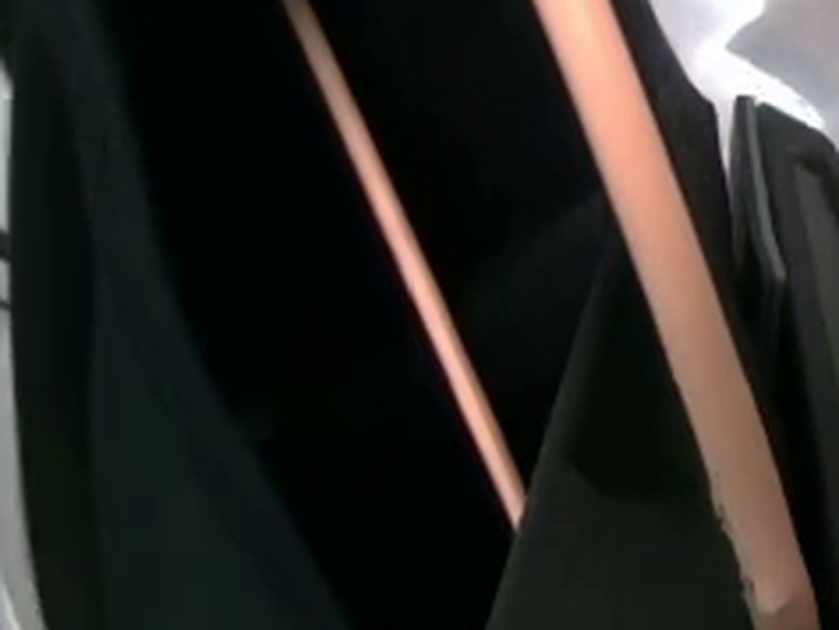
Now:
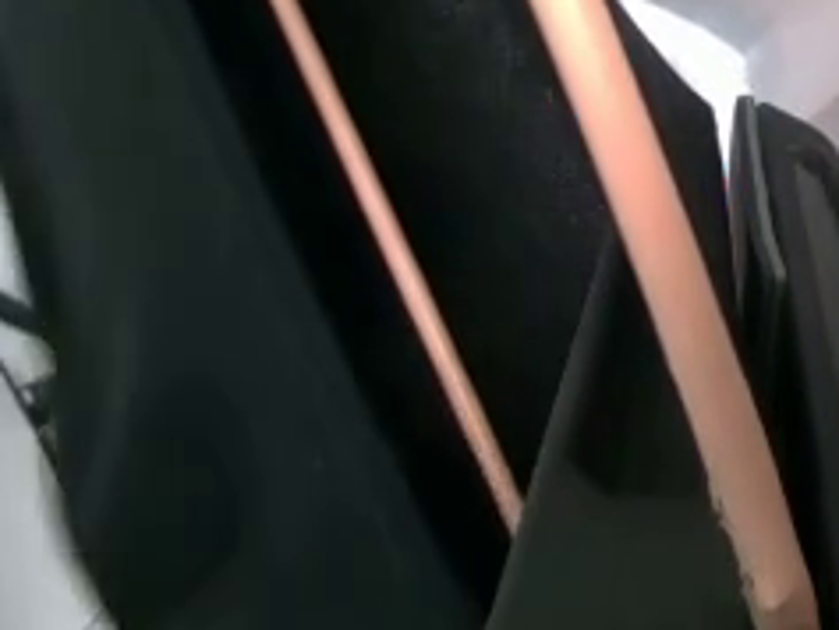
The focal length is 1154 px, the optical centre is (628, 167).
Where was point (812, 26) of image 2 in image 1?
out of view
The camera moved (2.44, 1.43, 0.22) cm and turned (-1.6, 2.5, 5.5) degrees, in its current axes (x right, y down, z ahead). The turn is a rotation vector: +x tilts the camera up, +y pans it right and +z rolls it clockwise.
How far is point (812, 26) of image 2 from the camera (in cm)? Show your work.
Same point in image 1: out of view, so can't triangulate
Estimated depth ≈ 134.9 cm
